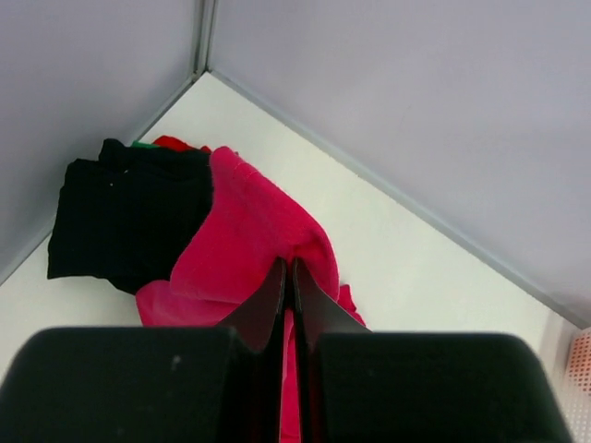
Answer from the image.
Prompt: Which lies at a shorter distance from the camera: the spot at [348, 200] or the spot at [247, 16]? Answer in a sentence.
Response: In this photo, of the spot at [348, 200] and the spot at [247, 16], the one closer to the camera is the spot at [247, 16].

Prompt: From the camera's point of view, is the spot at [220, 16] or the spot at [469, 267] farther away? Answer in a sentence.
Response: For the spot at [469, 267] versus the spot at [220, 16], the deeper object is the spot at [469, 267].

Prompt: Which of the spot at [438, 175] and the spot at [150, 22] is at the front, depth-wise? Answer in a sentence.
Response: Comparing the spot at [438, 175] and the spot at [150, 22], the smaller distance from the camera belongs to the spot at [150, 22].

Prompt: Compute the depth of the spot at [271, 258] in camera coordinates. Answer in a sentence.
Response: Along the camera's viewing axis, the spot at [271, 258] is 15.1 centimeters out.

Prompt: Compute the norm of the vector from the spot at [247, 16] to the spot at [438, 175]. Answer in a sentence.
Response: The distance from the spot at [247, 16] to the spot at [438, 175] is 43.8 centimeters.

